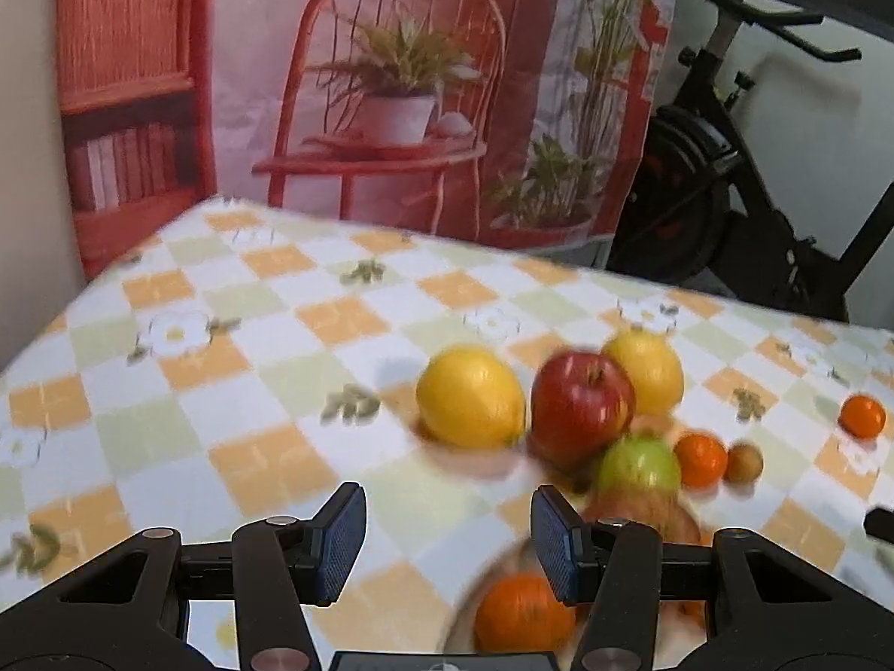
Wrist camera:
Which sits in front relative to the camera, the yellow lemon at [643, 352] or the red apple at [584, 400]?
The red apple.

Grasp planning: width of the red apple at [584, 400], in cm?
5.6 cm.

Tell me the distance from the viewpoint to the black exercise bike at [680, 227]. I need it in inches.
53.6 in.

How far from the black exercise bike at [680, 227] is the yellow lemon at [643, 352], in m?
1.187 m.

